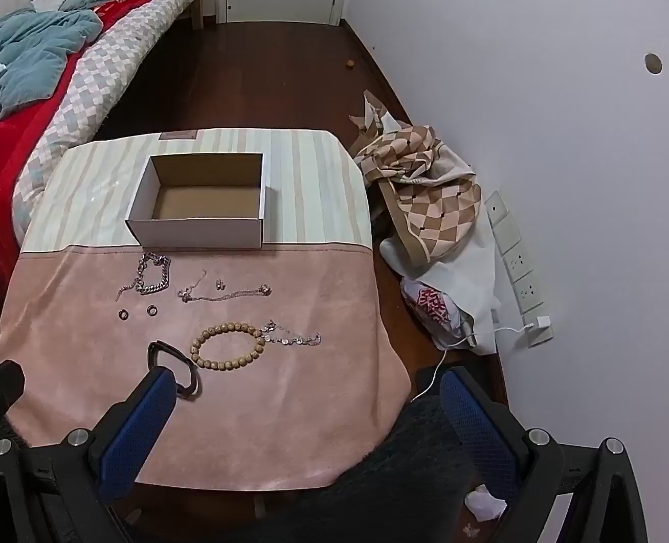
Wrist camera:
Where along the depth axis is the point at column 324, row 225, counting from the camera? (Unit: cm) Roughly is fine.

Approximately 46 cm

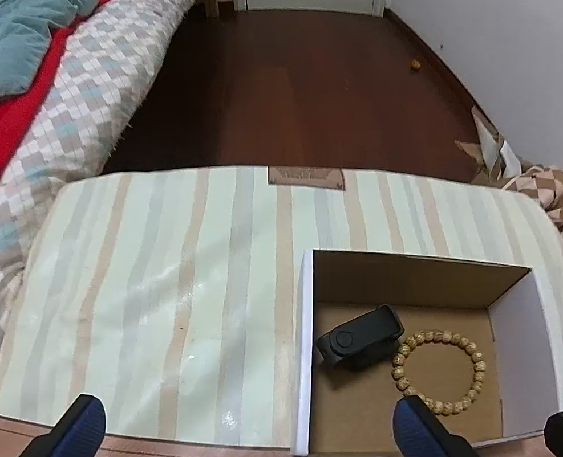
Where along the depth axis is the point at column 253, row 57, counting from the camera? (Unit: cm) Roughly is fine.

Approximately 142 cm

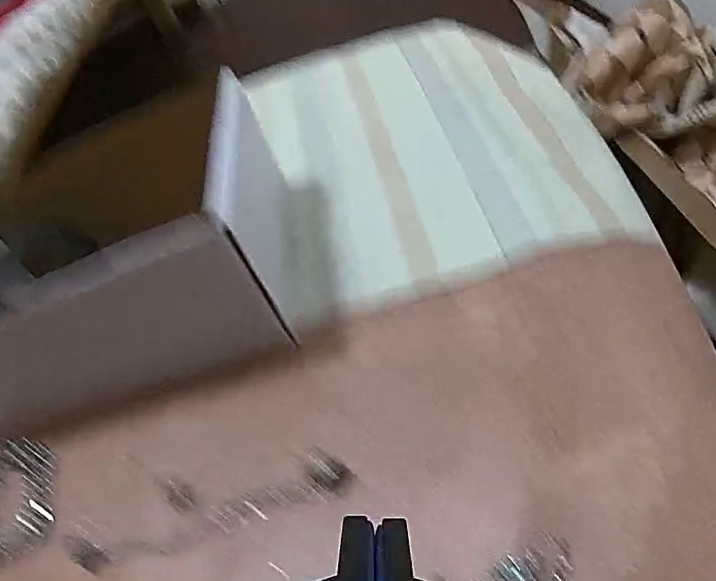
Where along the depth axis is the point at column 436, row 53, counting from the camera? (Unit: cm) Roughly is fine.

Approximately 37 cm

